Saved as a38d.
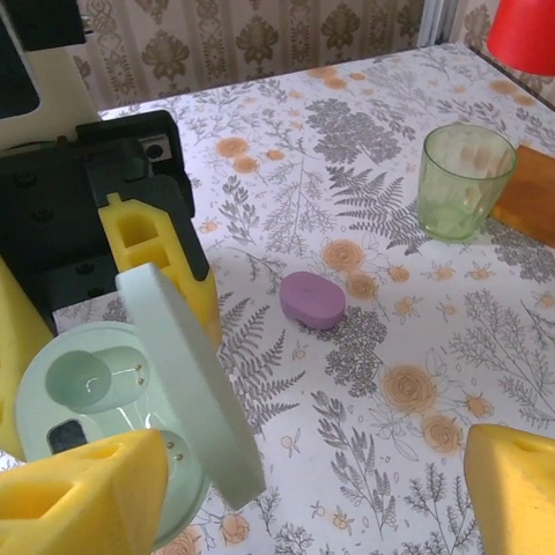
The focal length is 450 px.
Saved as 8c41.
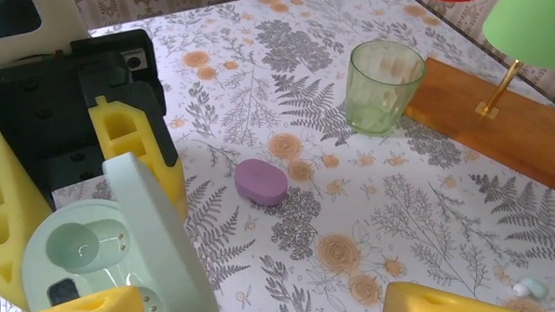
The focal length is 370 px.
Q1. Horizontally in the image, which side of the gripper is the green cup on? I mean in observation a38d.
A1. right

